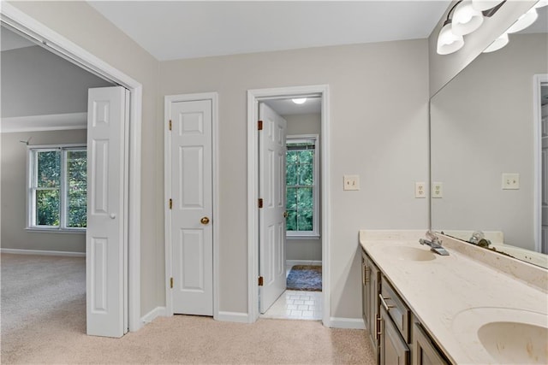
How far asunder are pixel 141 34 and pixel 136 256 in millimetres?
1881

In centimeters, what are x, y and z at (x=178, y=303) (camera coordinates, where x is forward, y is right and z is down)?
(266, -92, 117)

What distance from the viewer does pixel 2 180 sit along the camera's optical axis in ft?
17.6

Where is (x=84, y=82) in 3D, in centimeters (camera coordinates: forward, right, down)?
(329, -227, -120)

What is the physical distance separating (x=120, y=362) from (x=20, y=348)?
887 mm

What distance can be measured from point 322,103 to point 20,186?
19.9 feet

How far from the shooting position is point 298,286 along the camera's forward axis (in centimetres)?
349

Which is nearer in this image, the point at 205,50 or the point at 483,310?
the point at 483,310

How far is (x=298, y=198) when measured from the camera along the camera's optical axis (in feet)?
15.3

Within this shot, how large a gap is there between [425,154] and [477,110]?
72cm

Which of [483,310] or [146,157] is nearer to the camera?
[483,310]

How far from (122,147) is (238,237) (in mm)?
1272

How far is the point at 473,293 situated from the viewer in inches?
44.1

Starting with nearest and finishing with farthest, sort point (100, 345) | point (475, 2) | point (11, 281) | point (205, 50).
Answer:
1. point (475, 2)
2. point (100, 345)
3. point (205, 50)
4. point (11, 281)

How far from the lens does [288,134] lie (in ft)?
14.7

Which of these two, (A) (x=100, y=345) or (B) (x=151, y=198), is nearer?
(A) (x=100, y=345)

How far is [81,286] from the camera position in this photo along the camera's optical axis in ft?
11.7

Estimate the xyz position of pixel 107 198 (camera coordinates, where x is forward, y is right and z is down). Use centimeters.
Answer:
(232, -140, 14)

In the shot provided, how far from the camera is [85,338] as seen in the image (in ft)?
7.42

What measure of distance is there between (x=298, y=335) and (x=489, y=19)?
252cm

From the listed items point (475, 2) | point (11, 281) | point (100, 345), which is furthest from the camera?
point (11, 281)

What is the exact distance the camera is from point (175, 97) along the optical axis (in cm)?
269

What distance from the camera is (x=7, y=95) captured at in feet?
12.0
